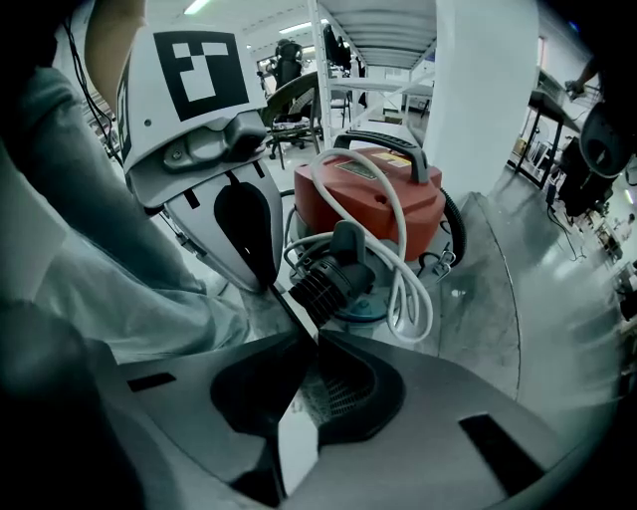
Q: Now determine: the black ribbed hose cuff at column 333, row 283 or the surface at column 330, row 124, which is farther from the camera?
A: The surface at column 330, row 124
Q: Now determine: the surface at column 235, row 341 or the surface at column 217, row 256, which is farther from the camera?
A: The surface at column 235, row 341
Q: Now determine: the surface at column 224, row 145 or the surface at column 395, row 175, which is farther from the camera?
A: The surface at column 395, row 175
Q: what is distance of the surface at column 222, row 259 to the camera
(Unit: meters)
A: ~0.106 m
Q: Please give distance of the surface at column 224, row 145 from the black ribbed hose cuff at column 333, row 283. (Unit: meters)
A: ~0.144 m
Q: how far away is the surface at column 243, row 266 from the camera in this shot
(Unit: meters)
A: ~0.120 m
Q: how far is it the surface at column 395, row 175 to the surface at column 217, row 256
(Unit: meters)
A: ~0.215 m
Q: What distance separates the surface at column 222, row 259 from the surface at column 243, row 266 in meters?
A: ~0.019 m
